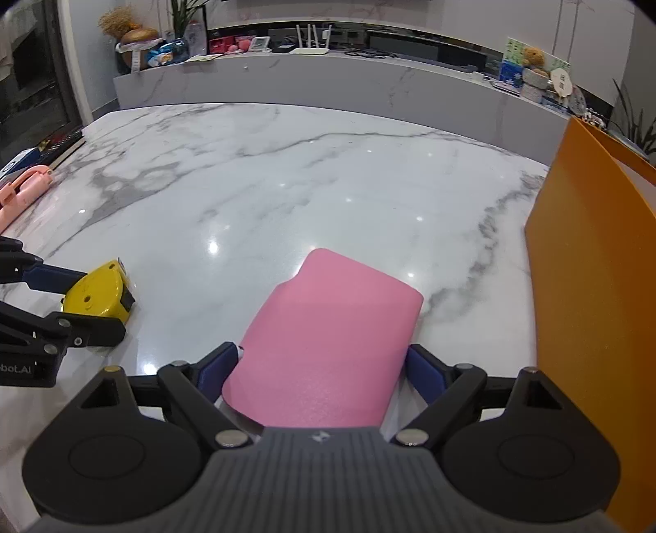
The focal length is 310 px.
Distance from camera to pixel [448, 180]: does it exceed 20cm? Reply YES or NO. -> YES.
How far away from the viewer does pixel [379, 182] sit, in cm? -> The camera is 27.2cm from pixel [379, 182].
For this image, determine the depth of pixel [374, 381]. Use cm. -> 12.1cm, roughly.
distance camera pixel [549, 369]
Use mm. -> Looks like 135mm.
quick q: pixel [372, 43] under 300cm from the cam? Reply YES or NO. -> YES.
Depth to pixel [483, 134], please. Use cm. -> Maybe 128.7cm.
